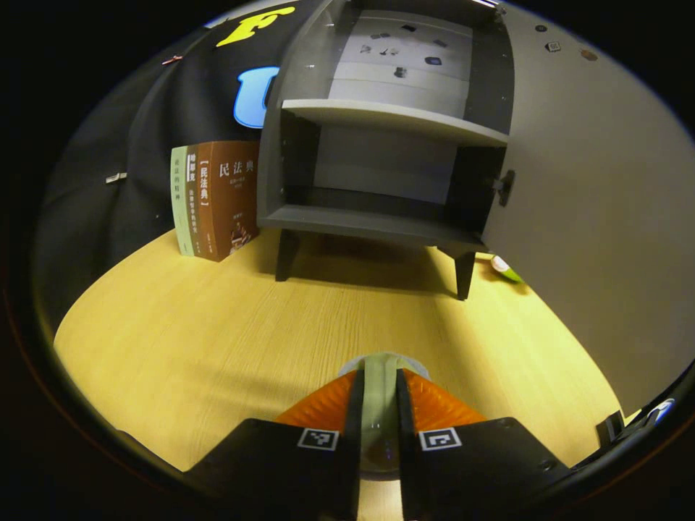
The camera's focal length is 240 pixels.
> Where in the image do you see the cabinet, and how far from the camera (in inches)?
x=380, y=174, 20.0 inches
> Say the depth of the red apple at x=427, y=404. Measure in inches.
I don't see the red apple anywhere in the frame.
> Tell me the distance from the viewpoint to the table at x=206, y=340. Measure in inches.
Around 9.9 inches.
